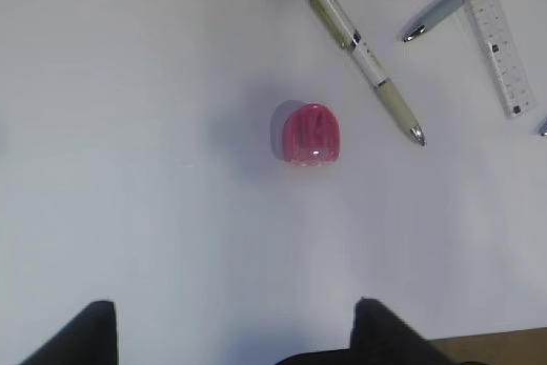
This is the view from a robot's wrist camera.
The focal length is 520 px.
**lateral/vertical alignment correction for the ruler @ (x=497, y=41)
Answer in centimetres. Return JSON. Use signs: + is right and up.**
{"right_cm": 19.9, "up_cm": 4.4}

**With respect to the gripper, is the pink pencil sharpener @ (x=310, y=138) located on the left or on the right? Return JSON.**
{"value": "right"}

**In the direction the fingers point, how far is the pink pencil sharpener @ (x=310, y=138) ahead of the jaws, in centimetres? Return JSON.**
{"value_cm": 23.8}

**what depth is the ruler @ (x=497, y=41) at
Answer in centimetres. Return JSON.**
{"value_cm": 39.1}

